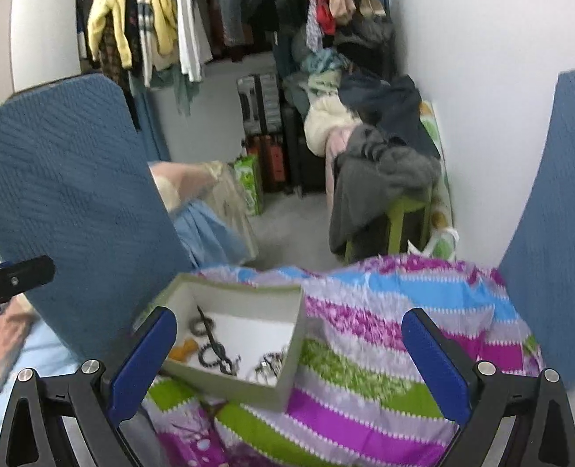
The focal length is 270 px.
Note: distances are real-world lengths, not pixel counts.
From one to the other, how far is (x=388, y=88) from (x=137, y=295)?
1.206m

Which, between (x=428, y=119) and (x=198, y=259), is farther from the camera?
(x=428, y=119)

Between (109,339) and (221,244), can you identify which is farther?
(221,244)

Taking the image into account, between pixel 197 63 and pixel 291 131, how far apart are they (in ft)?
2.332

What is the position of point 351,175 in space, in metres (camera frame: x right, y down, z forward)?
(0.224, -0.201, 0.915)

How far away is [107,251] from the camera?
0.371 metres

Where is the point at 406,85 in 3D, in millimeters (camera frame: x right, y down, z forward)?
(549, -679, 1029)

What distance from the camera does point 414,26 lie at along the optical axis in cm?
91.7

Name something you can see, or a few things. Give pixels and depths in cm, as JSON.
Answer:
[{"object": "pillow", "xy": [377, 360], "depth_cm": 39.6}]

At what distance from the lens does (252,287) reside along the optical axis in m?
0.433

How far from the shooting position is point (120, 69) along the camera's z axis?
1.099 m

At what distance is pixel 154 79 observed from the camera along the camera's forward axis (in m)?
1.551

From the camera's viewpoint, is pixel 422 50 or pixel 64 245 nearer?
pixel 64 245

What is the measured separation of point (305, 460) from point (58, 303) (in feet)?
1.314

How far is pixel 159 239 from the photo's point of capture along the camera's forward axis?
503mm

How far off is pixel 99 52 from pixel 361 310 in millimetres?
1769

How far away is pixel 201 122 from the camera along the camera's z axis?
7.263 ft

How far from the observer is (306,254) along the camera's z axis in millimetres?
1325
